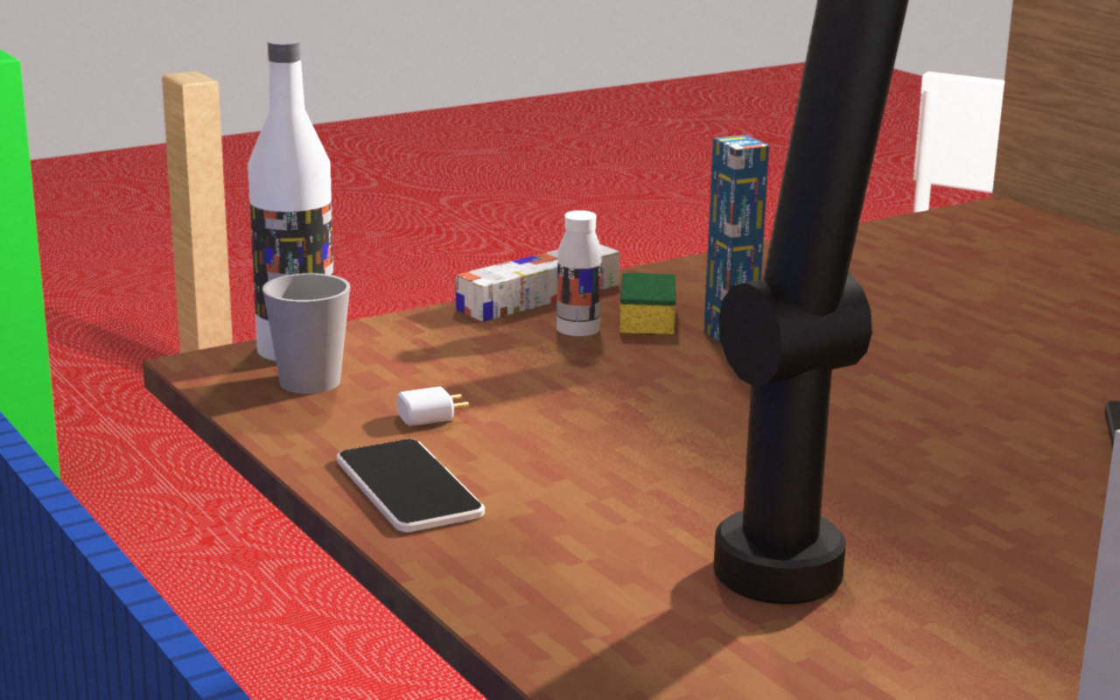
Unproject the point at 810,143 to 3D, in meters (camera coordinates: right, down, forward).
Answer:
(0.162, -0.133, 1.123)

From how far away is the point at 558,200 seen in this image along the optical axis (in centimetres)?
552.4

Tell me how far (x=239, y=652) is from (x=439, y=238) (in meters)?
2.36

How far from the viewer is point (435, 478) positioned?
1.41m

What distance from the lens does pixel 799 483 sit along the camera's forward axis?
122.9cm

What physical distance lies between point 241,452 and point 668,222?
3.91 meters

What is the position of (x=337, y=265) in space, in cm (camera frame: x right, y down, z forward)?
(-62.3, -23.6, 487.8)

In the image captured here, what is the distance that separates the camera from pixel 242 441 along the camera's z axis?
4.901 feet

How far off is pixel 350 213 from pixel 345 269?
53.9 centimetres

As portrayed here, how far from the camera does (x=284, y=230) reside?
1.62 metres

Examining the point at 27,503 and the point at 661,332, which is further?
the point at 661,332

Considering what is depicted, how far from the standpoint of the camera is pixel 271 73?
62.86 inches

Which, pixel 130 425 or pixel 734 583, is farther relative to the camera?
pixel 130 425

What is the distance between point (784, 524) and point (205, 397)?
598mm

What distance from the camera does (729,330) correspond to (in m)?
1.22

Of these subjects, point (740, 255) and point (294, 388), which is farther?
point (740, 255)

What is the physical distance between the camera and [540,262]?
184.0 cm
